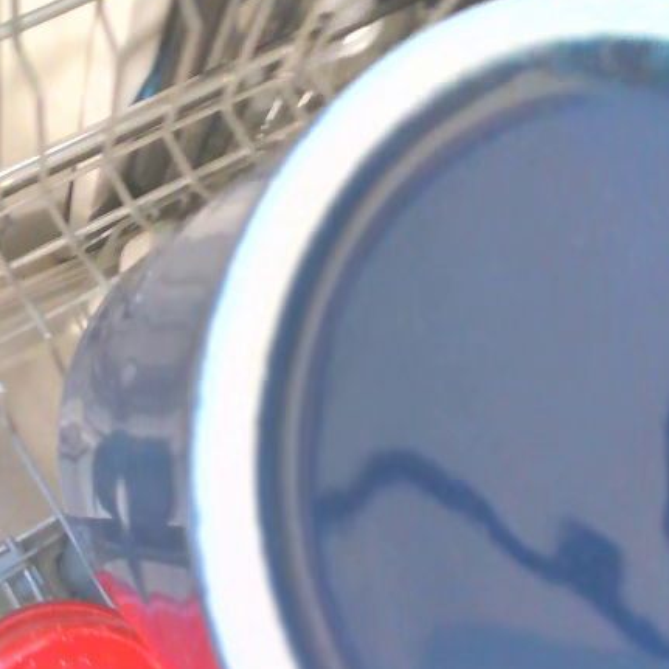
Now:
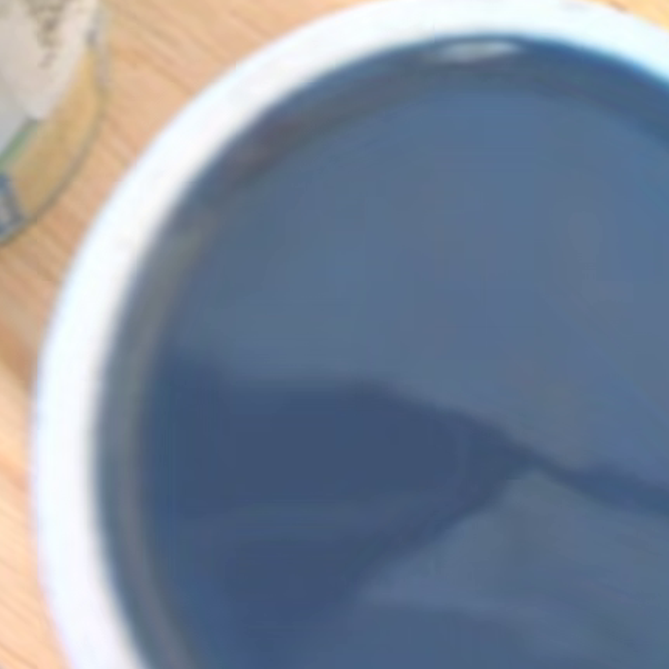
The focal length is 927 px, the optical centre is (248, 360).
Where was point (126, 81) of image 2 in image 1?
out of view
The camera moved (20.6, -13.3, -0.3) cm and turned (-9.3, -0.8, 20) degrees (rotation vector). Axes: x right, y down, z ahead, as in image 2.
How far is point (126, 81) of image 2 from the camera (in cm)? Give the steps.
Match in image 1: out of view, so can't triangulate
Depth ≈ 18.2 cm
